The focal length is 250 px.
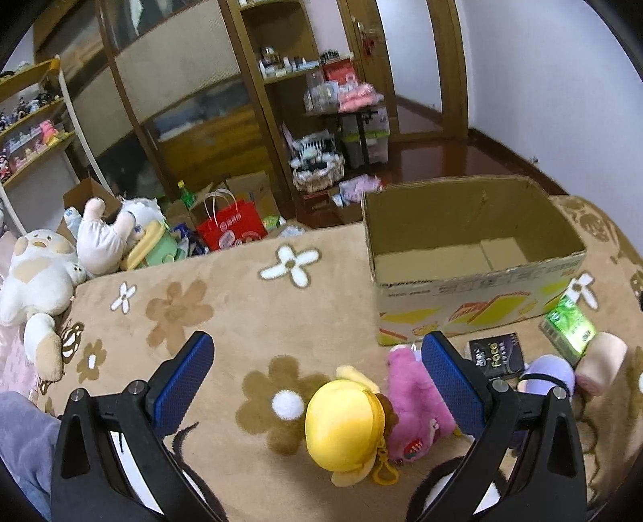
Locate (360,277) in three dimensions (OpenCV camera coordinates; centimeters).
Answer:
(5.9, 2.0, 33.6)

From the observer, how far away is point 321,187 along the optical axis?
1.180 meters

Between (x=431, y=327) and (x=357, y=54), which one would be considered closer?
(x=431, y=327)

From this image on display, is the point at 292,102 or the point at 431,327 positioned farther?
the point at 292,102

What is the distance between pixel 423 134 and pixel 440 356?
2.107 meters

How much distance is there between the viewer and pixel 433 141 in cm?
170.8

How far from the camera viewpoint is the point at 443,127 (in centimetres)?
163.7

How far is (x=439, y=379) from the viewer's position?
0.280 feet

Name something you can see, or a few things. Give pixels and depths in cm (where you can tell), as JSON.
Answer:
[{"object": "black pack", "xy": [496, 357], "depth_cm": 18.7}, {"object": "empty open cardboard box", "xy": [474, 257], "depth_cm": 30.3}, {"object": "pink swirl-roll plush", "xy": [601, 361]}, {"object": "green tissue pack", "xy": [571, 325]}, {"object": "red bag", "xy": [231, 229], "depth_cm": 89.4}, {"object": "yellow plush pouch", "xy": [342, 426], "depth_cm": 16.8}]

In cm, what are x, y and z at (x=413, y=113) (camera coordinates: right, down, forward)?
(75.8, -117.9, 160.4)

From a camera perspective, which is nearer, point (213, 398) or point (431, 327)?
point (431, 327)

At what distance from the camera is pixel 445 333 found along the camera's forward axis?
234mm

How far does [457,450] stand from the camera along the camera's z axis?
0.155 m

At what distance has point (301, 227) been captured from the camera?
2.899 ft

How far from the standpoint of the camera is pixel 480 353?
19.8 cm

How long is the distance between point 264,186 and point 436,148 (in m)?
1.376

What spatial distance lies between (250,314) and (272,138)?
1048 millimetres

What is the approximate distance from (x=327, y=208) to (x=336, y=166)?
226mm
